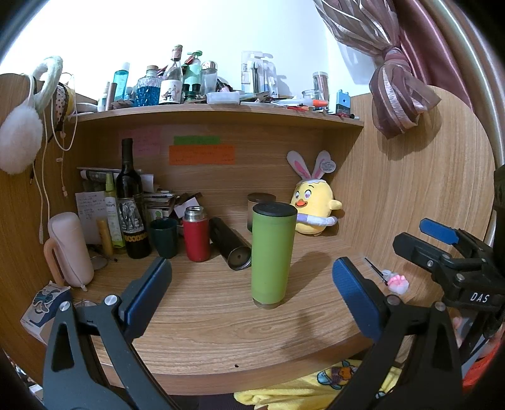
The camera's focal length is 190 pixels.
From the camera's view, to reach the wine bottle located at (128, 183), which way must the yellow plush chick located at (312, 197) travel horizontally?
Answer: Left.
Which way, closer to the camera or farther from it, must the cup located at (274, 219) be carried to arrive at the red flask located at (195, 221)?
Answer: Farther.
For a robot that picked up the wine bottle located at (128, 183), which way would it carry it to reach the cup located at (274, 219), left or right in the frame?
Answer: Right.
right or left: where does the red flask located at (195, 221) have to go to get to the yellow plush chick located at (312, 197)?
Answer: Right.
